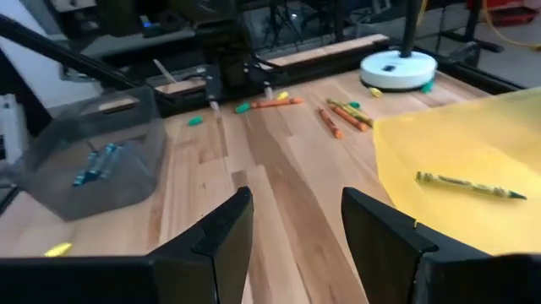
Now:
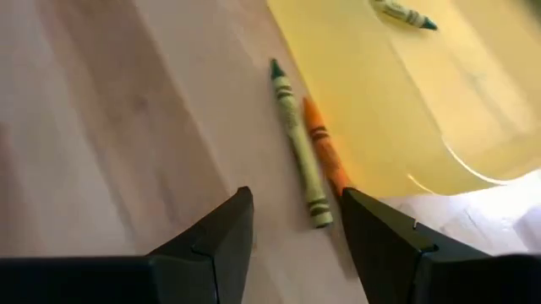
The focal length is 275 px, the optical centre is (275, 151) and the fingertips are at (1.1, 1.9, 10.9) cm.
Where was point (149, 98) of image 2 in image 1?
[322, 246]
